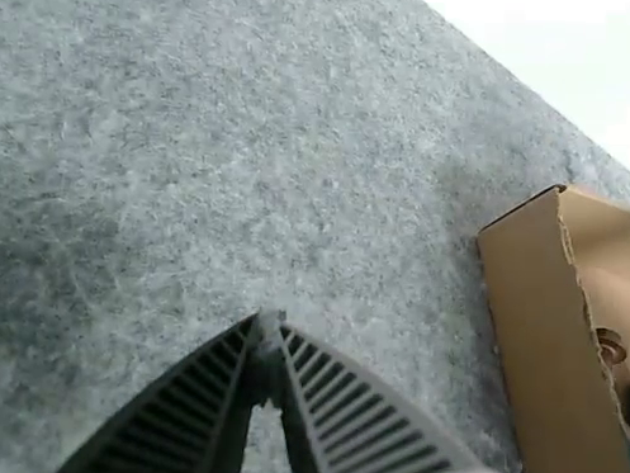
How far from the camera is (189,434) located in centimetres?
9.7

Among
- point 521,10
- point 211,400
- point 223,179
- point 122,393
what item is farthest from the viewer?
point 521,10

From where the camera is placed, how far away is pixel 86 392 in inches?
6.40

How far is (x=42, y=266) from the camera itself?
0.172 m

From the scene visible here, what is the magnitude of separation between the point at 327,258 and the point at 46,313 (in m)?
0.109

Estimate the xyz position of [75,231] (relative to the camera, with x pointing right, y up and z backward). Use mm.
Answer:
(-77, 2, -182)

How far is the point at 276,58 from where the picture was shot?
0.272m

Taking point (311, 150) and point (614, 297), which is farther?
point (614, 297)

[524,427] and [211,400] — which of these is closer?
[211,400]

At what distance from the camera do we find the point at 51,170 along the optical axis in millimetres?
188

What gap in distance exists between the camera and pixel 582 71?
368mm

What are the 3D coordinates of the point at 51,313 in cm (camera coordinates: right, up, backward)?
(-7.8, -2.3, -16.7)

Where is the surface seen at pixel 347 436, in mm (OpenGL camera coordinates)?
(6, -34, -96)

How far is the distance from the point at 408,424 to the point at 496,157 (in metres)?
0.264

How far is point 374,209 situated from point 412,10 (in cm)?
16.3

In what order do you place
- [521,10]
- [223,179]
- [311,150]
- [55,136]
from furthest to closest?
[521,10] → [311,150] → [223,179] → [55,136]

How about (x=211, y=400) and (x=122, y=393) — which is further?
(x=122, y=393)

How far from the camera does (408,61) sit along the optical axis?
331 mm

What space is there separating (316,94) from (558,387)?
0.167 metres

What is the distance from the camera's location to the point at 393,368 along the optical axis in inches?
8.88

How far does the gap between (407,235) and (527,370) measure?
7.8 cm

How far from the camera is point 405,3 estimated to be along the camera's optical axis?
35.7 cm

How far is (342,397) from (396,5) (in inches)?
11.86
